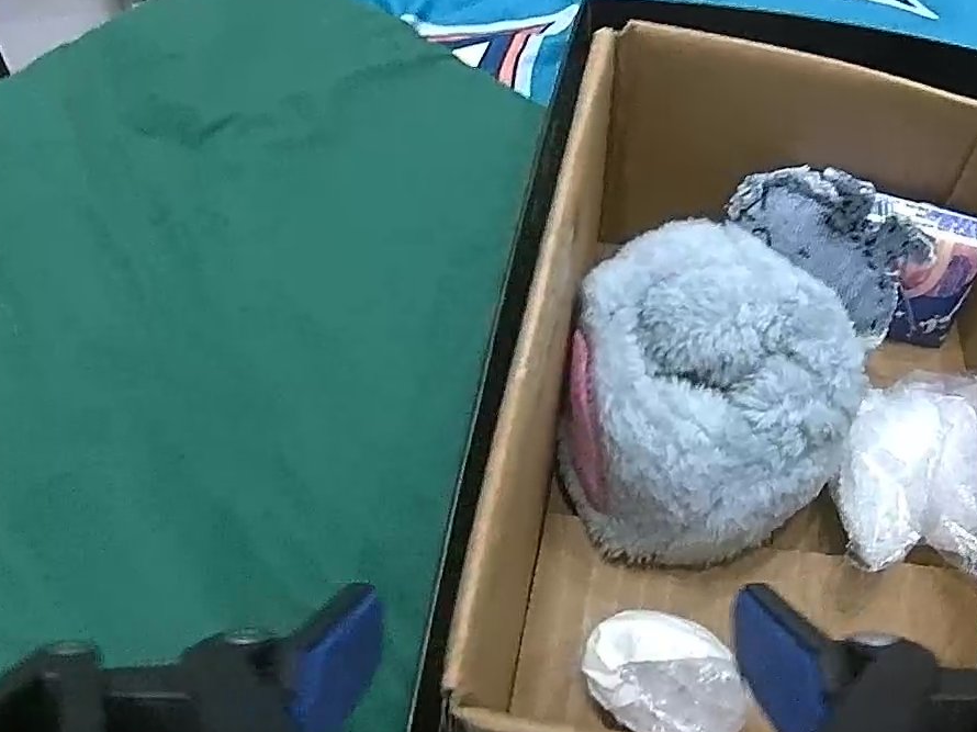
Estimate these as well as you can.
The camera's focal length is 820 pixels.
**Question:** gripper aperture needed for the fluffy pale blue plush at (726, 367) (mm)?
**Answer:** ~64 mm.

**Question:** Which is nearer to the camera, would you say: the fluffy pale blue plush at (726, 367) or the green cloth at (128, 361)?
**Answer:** The fluffy pale blue plush.

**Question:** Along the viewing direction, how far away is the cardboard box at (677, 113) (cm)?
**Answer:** ~23.3 cm.

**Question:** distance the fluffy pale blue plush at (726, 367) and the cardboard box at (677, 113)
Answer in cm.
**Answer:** ~9.0 cm.

